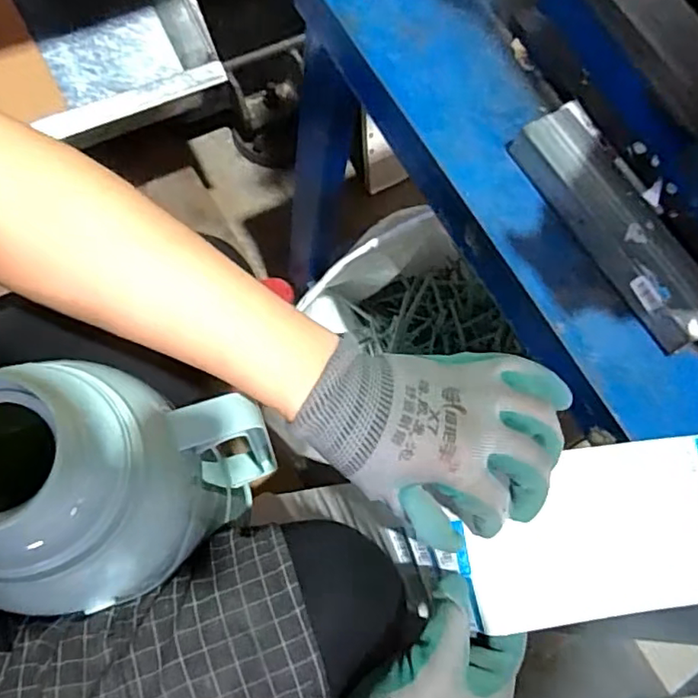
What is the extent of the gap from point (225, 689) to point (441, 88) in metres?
0.478

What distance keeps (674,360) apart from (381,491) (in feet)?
0.846

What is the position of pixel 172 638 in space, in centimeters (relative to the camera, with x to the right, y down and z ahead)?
(-10.9, 17.8, 34.2)

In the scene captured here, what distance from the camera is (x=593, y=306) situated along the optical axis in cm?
44.8

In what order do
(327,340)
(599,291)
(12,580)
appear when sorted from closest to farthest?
(12,580) → (327,340) → (599,291)

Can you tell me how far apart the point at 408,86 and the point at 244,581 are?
407mm

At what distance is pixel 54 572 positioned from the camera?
0.275 metres

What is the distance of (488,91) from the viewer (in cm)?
51.5

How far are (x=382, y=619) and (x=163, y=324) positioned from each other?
0.234 meters

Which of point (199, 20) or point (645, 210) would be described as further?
point (199, 20)

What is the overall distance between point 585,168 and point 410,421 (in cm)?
27.0

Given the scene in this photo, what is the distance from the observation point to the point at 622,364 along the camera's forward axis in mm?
430

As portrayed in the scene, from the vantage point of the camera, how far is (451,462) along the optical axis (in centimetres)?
30.3

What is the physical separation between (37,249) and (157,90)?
0.616m

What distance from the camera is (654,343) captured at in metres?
0.440

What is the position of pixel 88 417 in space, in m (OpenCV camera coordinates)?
(-0.129, 0.035, 0.288)

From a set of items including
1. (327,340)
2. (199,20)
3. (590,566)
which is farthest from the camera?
(199,20)

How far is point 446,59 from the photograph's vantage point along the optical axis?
52.8 cm

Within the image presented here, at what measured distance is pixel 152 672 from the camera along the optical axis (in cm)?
33.2

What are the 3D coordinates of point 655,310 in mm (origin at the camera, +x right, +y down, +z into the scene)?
(221, -25, 431)

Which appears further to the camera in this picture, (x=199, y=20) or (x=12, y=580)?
(x=199, y=20)

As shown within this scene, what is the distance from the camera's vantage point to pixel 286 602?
0.350 m

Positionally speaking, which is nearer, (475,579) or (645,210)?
(475,579)
